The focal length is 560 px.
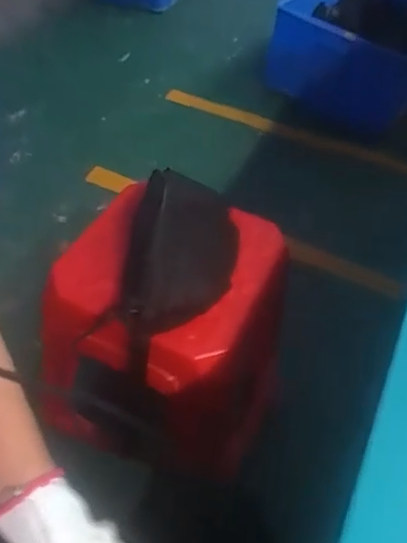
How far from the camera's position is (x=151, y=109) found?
2.191m

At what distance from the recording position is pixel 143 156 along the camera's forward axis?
7.277 feet

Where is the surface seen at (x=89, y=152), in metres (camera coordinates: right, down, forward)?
(-0.468, -0.488, 2.253)

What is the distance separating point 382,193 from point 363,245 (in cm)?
23.9

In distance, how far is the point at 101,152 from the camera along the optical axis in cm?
224.8

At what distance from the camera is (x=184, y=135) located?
6.991 feet

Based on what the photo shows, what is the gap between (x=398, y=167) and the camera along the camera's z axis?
6.173 feet

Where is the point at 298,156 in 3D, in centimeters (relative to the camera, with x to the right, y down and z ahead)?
(34.3, -41.5, 200.5)

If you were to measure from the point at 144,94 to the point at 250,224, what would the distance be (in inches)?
61.85

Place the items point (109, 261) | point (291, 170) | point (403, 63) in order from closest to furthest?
point (109, 261)
point (403, 63)
point (291, 170)

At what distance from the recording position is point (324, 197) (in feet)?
6.743

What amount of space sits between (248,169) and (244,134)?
13.3cm

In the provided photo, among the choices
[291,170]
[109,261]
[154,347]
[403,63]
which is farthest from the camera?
[291,170]

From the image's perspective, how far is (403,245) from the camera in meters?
2.039

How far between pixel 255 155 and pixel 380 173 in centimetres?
44.8

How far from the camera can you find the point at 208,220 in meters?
0.773

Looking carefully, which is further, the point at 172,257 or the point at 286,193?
the point at 286,193

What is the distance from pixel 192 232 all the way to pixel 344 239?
147.9cm

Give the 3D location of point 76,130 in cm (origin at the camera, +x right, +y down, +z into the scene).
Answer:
(-52.9, -58.4, 226.7)

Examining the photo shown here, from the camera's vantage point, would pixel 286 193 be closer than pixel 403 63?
No

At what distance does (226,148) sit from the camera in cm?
211.1

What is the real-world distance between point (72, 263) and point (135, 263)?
0.108 metres

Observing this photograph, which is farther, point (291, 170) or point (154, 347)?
point (291, 170)
